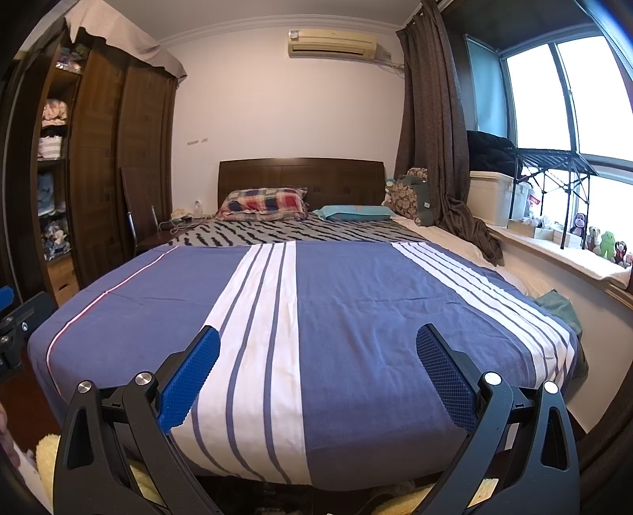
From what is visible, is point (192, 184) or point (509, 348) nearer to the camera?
point (509, 348)

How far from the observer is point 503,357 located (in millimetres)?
326

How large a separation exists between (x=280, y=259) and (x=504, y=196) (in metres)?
1.277

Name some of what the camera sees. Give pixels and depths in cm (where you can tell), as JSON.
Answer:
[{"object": "crumpled green cloth", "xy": [558, 305]}, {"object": "yellow fluffy mat", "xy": [47, 448]}, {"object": "white window ledge", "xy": [561, 258]}, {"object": "cream wall air conditioner", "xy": [332, 42]}, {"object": "brown curtain", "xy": [435, 127], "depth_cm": 135.6}]

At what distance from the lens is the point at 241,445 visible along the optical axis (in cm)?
24.9

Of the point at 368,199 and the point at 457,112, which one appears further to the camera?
the point at 368,199

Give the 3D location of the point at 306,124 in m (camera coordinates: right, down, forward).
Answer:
(-0.086, -1.205, 1.921)

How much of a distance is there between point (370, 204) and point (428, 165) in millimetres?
654

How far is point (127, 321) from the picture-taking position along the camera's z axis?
0.427 meters

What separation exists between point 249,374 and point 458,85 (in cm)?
184.9

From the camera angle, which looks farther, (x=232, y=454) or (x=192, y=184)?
(x=192, y=184)

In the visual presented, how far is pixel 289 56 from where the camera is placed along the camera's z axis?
5.513 ft

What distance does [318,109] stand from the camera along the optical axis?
6.171 feet

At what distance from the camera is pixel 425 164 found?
67.49 inches

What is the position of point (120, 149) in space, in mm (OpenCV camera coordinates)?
(-1407, -802, 1195)

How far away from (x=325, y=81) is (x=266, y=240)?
1.681 m

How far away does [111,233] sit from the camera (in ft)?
4.146

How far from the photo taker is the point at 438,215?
1510 mm
